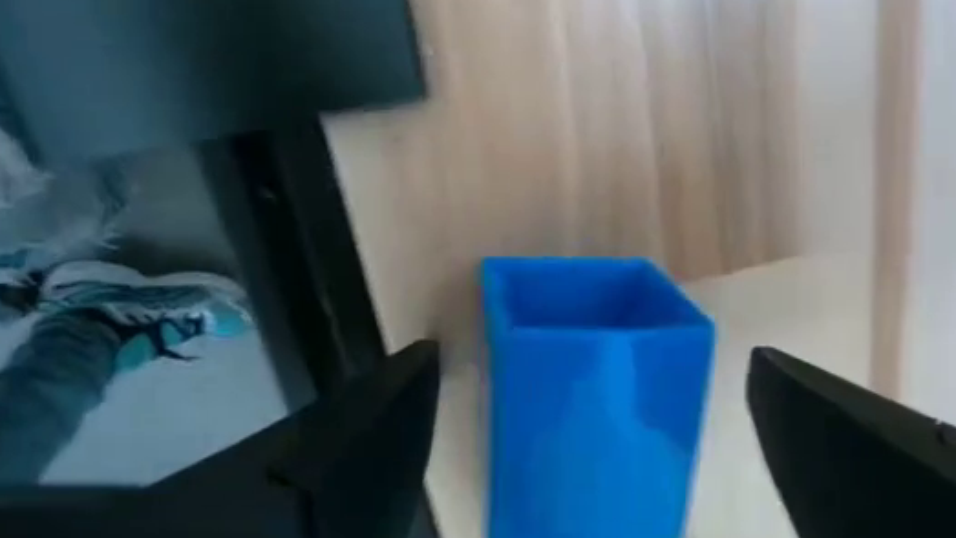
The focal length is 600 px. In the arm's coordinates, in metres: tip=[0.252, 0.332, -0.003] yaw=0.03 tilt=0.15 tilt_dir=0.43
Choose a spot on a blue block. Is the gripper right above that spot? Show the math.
Blue block: at (594, 414)
Spot straight below the gripper: (597, 366)
Error right in the picture ≈ -0.007 m
Error up in the picture ≈ 0.006 m, after correcting for the viewing angle (in raw pixels, the point is below the landing spot)
Picture right, in the arm's axes = (cos(yaw), sin(yaw)) = (cos(0.03), sin(0.03)) = (1.000, 0.030)
Picture up, in the arm's axes = (-sin(yaw), cos(yaw)) = (-0.030, 1.000)
Move = error right · picture right + error up · picture up = -0.007 · (1.000, 0.030) + 0.006 · (-0.030, 1.000) = (-0.007, 0.006) m
Target = tip + move = (0.252, 0.332) + (-0.007, 0.006) = (0.245, 0.338) m
Length of the move = √((-0.007)² + 0.006²) = 0.009 m
Lined up (within 0.02 m)? 0.009 < 0.02, so yes
